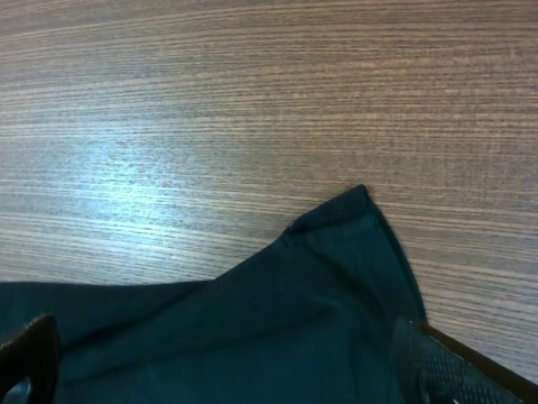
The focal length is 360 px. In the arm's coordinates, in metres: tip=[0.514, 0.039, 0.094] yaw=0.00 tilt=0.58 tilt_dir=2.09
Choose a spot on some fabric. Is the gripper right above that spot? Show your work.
Fabric: pixel (271, 334)
Where the gripper would land: (293, 280)
Error right in the picture ≈ -0.012 m
Error up in the picture ≈ -0.030 m
Picture right, in the arm's axes = (cos(yaw), sin(yaw)) = (cos(0.00), sin(0.00)) = (1.000, 0.000)
Picture up, in the arm's axes = (-sin(yaw), cos(yaw)) = (0.000, 1.000)
Move = error right × picture right + error up × picture up = -0.012 × (1.000, 0.000) + (-0.030) × (0.000, 1.000) = (-0.012, -0.030) m
Target = tip + move = (0.514, 0.039) + (-0.012, -0.030) = (0.502, 0.009) m
Length of the move = √((-0.012)² + (-0.030)²) = 0.032 m
Lined up (within 0.02 m)? 0.032 ≥ 0.02, so no
